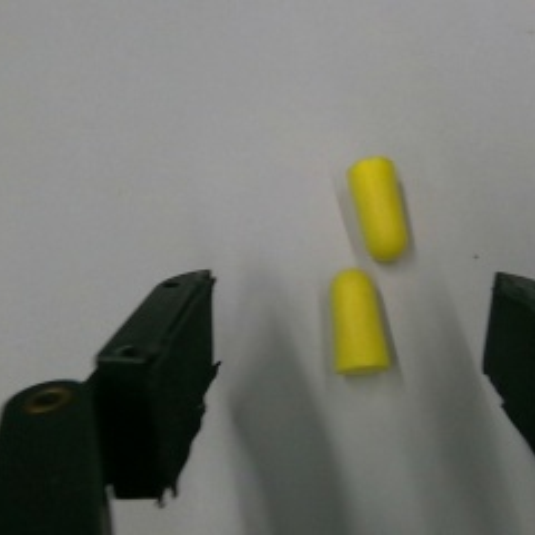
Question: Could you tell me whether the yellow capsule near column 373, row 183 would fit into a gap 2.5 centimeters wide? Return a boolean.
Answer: True

